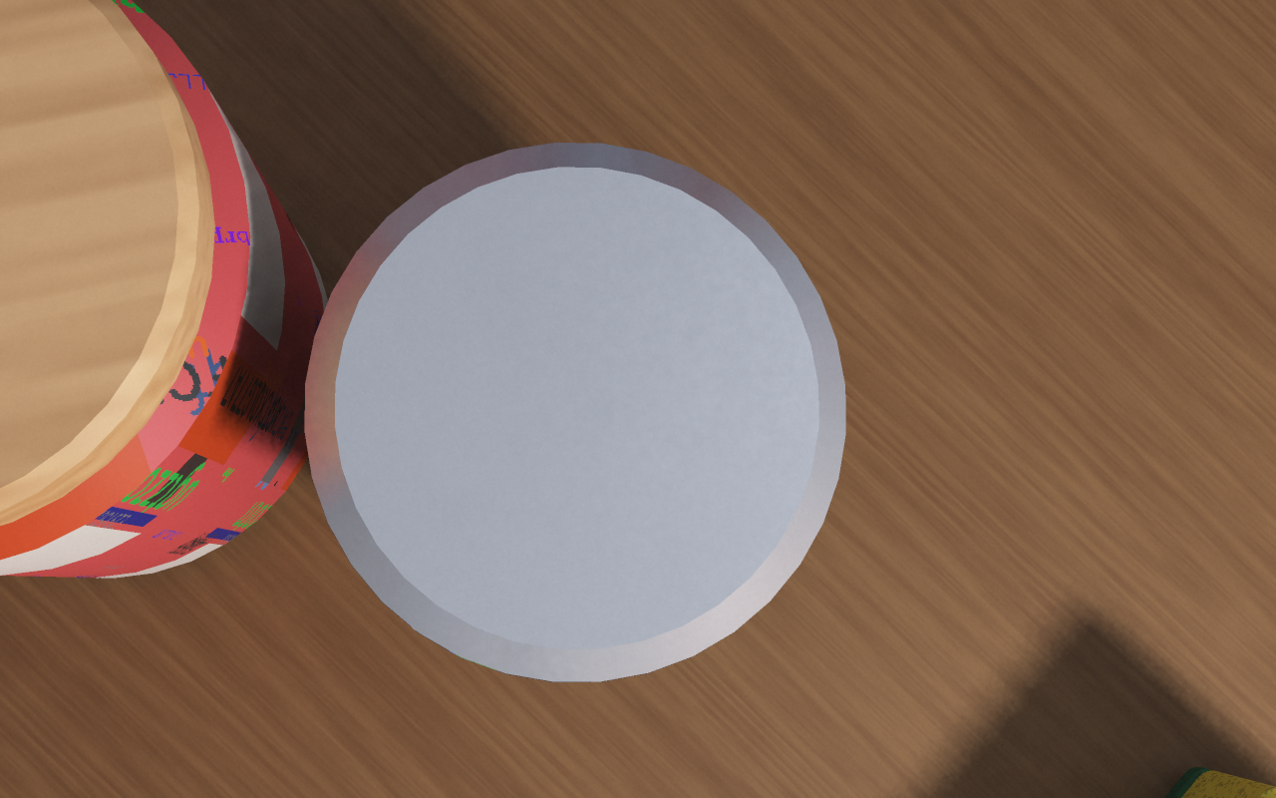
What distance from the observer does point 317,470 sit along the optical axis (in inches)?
8.63

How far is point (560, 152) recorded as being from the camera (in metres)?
0.22

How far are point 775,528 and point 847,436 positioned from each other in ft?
0.42

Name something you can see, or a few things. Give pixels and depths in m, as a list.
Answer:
- can (575,412): 0.219 m

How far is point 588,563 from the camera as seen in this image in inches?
8.54

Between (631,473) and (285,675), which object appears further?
(285,675)

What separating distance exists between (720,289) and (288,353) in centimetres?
8.1

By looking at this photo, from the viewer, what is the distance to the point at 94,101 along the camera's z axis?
8.24 inches

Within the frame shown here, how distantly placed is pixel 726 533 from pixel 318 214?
0.15m

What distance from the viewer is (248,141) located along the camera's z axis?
0.34 metres

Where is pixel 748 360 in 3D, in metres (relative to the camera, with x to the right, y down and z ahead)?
(0.013, -0.005, 0.221)

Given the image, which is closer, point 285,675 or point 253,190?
point 253,190

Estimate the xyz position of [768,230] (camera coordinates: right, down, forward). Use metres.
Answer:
(0.016, -0.021, 0.226)

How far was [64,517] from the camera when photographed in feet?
0.73

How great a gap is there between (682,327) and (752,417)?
14 mm

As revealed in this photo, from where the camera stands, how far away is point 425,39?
0.35 meters

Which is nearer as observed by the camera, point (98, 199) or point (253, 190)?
point (98, 199)

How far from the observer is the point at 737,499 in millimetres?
219
